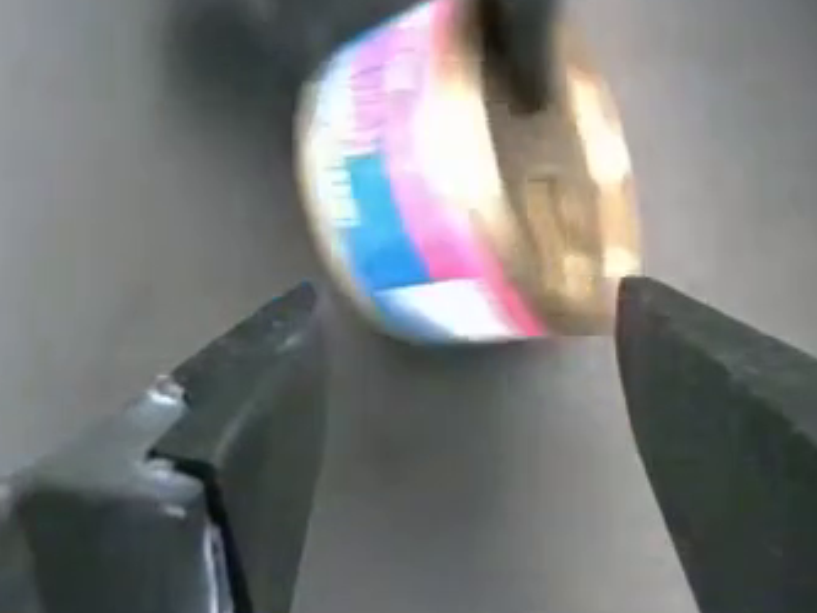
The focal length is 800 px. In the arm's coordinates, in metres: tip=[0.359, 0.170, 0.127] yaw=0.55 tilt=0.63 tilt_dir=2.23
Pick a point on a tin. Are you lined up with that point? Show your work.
Tin: pixel (462, 202)
Spot straight below the gripper: (455, 367)
Gap right in the picture ≈ 0.001 m
Gap up in the picture ≈ 0.027 m
Picture right, in the arm's axes = (cos(yaw), sin(yaw)) = (cos(0.55), sin(0.55)) = (0.853, 0.523)
Picture up, in the arm's axes = (-sin(yaw), cos(yaw)) = (-0.523, 0.853)
Move = gap right · picture right + gap up · picture up = 0.001 · (0.853, 0.523) + 0.027 · (-0.523, 0.853) = (-0.013, 0.024) m
New position = tip + move = (0.359, 0.170) + (-0.013, 0.024) = (0.346, 0.194) m
Length of the move = √((-0.013)² + 0.024²) = 0.027 m
Lined up (within 0.02 m)? 0.027 ≥ 0.02, so no
